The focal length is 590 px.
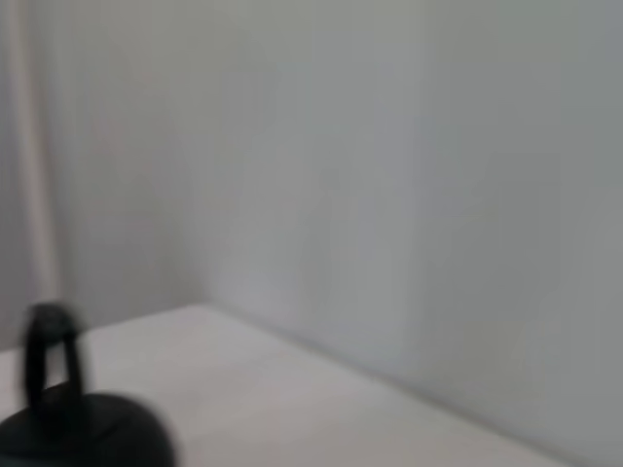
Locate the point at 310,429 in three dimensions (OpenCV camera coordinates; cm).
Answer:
(-0.7, 17.1, 52.1)

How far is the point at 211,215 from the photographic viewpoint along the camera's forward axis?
0.825 meters

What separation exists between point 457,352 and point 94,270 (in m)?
0.914

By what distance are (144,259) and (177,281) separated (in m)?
0.120

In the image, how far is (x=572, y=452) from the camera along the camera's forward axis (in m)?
0.457

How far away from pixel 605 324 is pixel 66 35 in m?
1.077

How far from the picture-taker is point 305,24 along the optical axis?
0.612 metres

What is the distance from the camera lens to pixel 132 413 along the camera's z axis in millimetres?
381

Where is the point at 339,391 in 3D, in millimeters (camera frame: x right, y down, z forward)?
(21, 156, 589)

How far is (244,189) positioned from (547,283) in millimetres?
412

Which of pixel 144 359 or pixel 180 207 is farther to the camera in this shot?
pixel 180 207

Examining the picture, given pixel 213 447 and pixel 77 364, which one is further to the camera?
pixel 213 447

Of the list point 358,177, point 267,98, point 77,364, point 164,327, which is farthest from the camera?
point 164,327

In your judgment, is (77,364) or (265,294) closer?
(77,364)

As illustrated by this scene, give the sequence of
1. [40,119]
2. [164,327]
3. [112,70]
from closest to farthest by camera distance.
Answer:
[164,327] < [112,70] < [40,119]

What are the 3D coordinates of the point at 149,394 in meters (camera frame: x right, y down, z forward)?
(-0.174, 0.164, 0.611)

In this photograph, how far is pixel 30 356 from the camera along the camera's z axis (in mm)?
399

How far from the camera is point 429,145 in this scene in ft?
1.682

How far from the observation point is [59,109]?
1228mm

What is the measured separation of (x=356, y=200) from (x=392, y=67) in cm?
13.5

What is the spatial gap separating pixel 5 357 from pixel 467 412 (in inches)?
22.16

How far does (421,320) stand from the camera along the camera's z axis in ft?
1.828

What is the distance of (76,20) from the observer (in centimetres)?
108.4
